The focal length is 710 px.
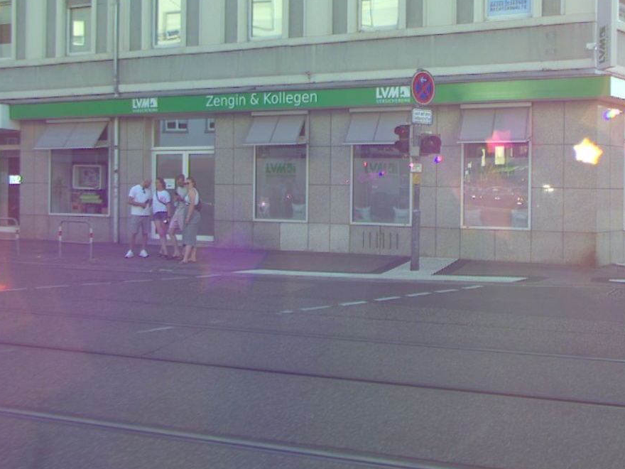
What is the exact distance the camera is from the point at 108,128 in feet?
61.3

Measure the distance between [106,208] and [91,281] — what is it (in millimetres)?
8315

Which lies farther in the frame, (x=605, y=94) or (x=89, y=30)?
(x=89, y=30)

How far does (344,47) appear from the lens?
16.1m

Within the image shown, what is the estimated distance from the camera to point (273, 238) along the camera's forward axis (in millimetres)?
17013

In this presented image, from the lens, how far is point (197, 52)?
17610 millimetres

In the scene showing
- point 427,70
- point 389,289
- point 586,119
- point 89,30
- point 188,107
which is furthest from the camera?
point 89,30

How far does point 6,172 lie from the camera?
22.8m

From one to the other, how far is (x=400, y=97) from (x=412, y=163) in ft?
7.62

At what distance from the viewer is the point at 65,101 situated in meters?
18.8

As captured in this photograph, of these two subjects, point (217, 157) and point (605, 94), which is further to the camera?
point (217, 157)

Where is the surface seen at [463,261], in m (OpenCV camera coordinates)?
(3.12, 0.53, 14.66)

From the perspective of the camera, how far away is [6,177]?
22.7m

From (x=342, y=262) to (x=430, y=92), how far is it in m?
3.75

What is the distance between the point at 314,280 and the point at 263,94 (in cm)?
601

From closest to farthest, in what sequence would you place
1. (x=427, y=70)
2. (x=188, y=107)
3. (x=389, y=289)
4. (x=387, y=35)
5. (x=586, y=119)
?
(x=389, y=289)
(x=427, y=70)
(x=586, y=119)
(x=387, y=35)
(x=188, y=107)

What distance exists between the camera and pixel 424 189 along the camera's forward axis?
50.8ft

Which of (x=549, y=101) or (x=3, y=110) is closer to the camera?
(x=549, y=101)

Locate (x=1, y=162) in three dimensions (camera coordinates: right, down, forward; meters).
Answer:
(-10.04, -2.24, 22.66)

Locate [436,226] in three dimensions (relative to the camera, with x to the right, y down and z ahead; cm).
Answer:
(271, -18, 1546)

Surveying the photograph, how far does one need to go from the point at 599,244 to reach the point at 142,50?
1202cm

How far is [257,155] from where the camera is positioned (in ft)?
56.2

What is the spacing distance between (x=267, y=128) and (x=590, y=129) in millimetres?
7089
